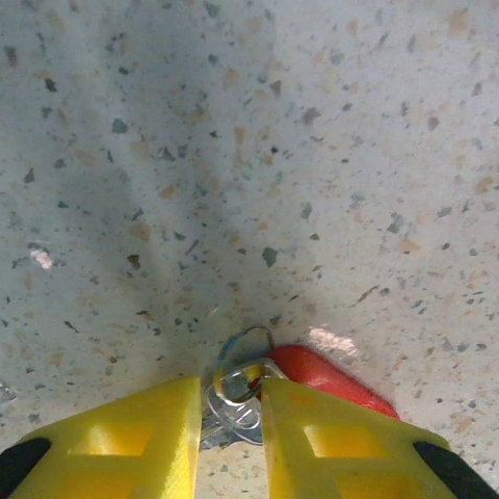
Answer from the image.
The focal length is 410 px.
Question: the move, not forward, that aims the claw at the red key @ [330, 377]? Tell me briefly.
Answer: The move is 0.023 m right and 0.002 m up.

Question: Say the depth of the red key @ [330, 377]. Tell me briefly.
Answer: Maybe 0.096 m.

